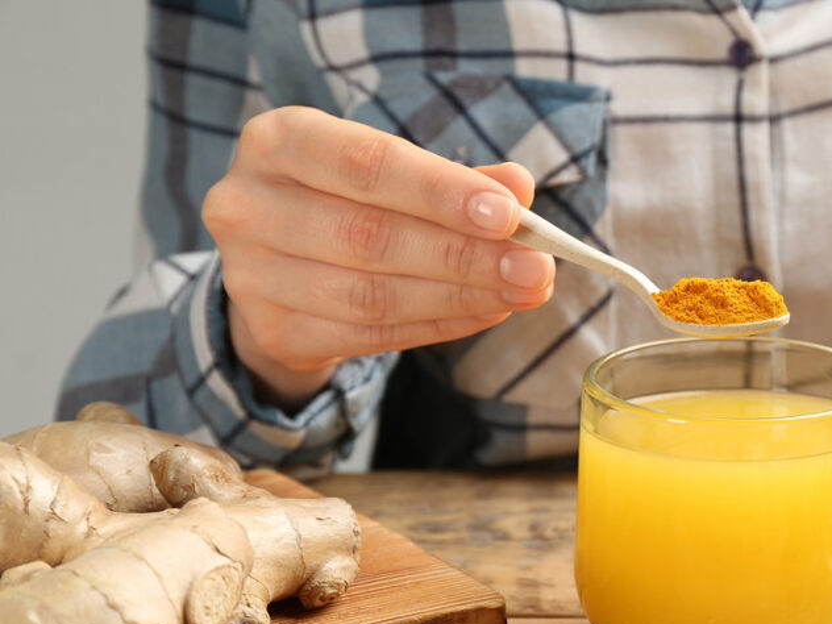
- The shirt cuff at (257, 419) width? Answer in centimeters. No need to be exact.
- Roughly 6 centimeters
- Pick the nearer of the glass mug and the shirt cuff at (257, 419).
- The glass mug
